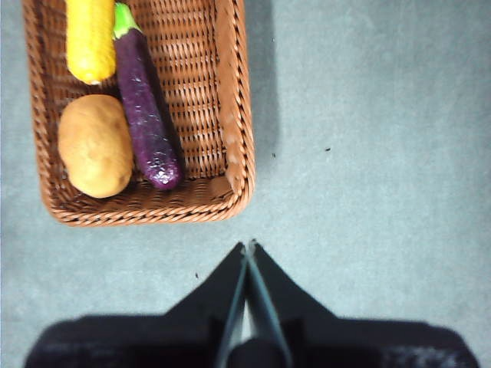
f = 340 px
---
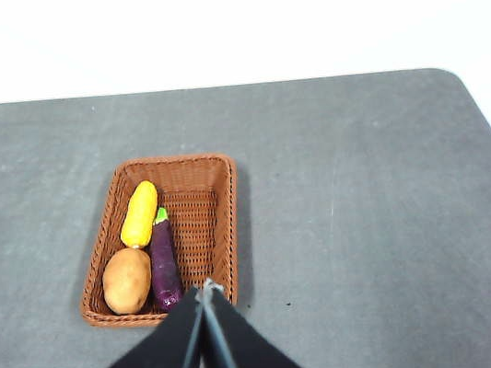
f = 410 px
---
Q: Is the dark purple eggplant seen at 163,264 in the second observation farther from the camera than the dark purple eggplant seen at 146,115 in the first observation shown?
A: Yes.
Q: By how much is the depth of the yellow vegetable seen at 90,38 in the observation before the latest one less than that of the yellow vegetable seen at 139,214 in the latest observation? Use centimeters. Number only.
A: 30.1
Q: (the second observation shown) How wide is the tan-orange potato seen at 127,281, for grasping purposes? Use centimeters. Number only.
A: 5.9
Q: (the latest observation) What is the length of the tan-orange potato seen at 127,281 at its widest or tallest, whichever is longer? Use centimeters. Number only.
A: 8.4
